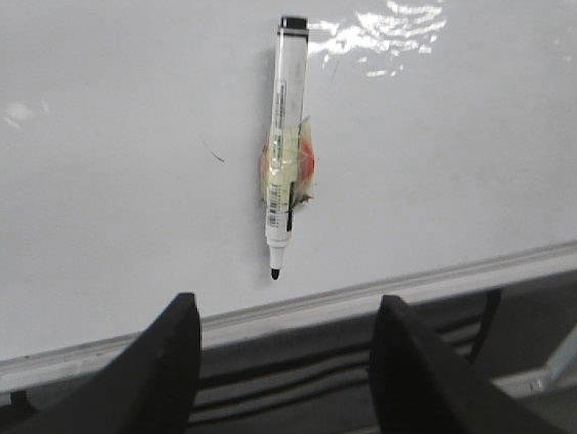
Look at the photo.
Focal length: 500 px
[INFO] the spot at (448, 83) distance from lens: 28 centimetres
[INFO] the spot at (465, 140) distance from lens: 29 centimetres
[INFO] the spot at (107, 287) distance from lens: 29 centimetres
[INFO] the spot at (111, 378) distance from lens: 8 centimetres
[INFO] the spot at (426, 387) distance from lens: 8 centimetres
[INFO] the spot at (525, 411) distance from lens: 7 centimetres
